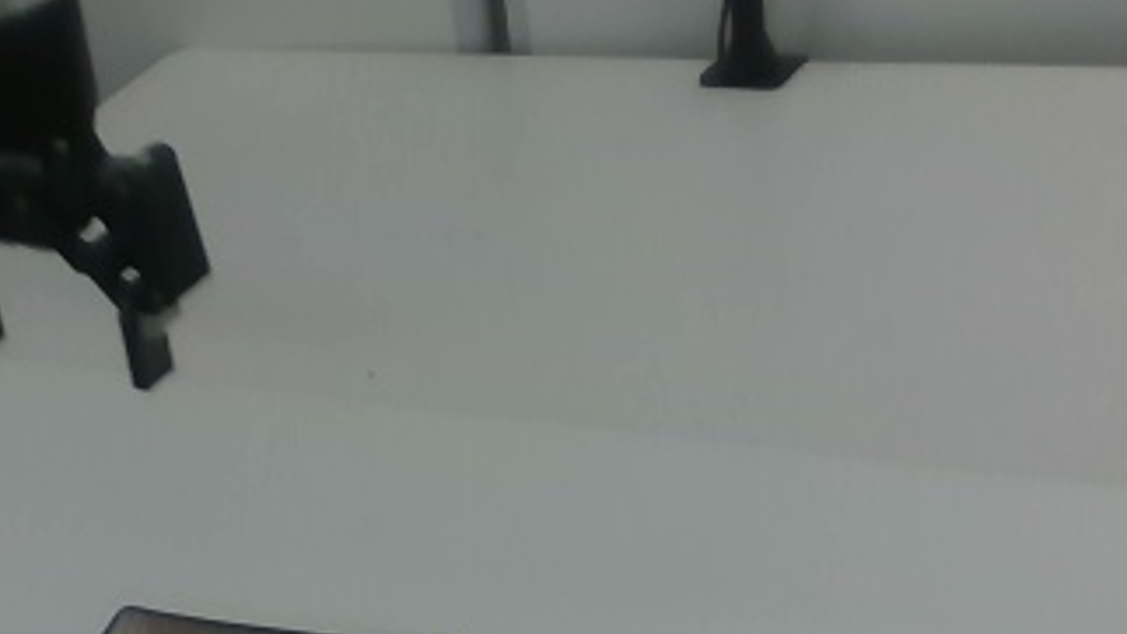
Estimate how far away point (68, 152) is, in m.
0.821
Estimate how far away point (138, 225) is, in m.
0.818
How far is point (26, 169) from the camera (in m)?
0.835
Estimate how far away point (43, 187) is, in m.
0.835
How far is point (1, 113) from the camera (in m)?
0.800
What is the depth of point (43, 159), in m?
0.827
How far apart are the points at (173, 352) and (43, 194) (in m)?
0.084
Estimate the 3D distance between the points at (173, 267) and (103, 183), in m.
0.043
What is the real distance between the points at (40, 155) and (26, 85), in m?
0.036
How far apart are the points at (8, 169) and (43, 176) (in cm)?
1.7
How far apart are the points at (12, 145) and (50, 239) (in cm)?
4.7
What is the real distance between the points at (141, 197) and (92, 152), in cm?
3.7
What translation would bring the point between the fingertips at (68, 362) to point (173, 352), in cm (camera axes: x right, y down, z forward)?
4.7, -0.2, -3.3
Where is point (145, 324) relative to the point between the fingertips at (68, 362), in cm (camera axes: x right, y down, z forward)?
3.7, -1.2, -4.9
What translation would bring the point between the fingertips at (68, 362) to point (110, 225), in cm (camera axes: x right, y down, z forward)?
2.2, -5.2, -4.3
